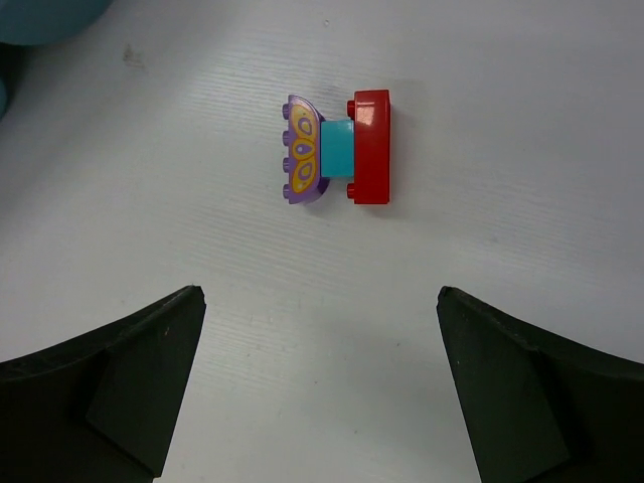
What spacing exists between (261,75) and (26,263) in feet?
0.78

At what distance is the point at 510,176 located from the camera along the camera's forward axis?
0.24 m

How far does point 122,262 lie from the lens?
0.29 m

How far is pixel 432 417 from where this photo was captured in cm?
25.9

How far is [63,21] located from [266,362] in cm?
26.5

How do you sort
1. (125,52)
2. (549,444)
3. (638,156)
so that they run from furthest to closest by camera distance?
(125,52)
(638,156)
(549,444)

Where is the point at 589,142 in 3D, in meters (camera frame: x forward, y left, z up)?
(0.228, -0.157, 0.057)

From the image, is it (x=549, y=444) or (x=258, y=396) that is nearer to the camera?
(x=549, y=444)

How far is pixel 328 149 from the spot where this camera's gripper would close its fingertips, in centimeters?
10.6

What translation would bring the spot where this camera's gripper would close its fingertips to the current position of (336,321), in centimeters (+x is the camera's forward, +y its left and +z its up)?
(11.7, -1.2, -3.4)

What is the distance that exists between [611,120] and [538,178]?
0.05 m

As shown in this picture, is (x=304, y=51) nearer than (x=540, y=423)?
No

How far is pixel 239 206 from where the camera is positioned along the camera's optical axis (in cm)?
27.2

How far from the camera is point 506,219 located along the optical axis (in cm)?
24.0

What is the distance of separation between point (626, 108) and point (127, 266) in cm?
33.8

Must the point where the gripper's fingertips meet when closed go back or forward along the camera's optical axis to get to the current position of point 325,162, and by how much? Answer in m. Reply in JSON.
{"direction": "forward", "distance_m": 0.078}

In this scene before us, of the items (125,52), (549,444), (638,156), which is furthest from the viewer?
(125,52)

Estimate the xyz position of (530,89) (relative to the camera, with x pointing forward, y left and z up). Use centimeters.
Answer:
(23.1, -12.5, 8.9)

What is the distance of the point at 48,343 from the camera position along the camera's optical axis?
1.030ft

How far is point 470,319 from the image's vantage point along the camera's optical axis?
115 mm

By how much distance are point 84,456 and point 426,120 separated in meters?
0.23

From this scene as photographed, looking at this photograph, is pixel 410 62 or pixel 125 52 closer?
pixel 410 62

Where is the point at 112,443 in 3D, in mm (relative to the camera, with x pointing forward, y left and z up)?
(88, 46, -46)

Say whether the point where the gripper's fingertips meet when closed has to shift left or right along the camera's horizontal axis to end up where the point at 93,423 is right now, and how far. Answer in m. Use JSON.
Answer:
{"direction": "left", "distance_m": 0.047}

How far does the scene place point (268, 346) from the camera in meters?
0.28

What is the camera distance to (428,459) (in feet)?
0.86

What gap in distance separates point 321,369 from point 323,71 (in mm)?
197
